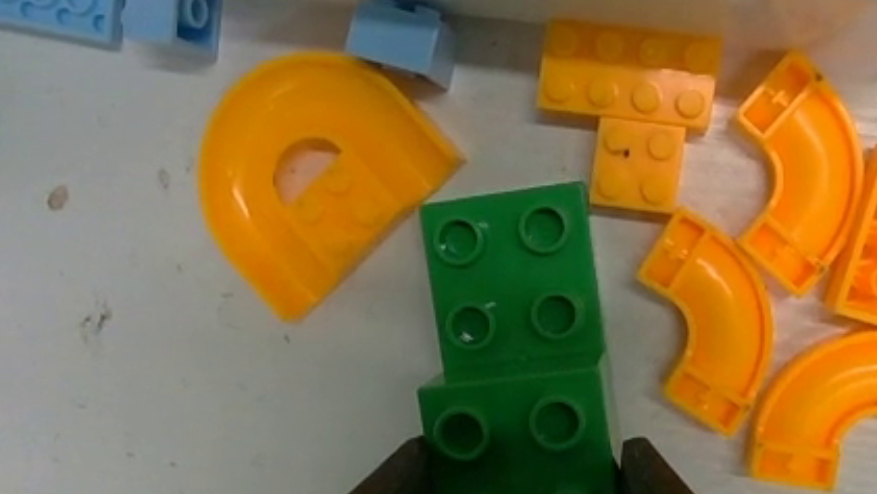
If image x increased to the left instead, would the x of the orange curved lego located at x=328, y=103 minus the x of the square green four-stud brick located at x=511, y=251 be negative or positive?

Positive

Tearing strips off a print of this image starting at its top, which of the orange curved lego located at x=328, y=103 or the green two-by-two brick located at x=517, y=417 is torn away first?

The orange curved lego

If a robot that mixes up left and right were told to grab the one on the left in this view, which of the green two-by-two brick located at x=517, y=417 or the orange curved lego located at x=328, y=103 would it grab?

The green two-by-two brick

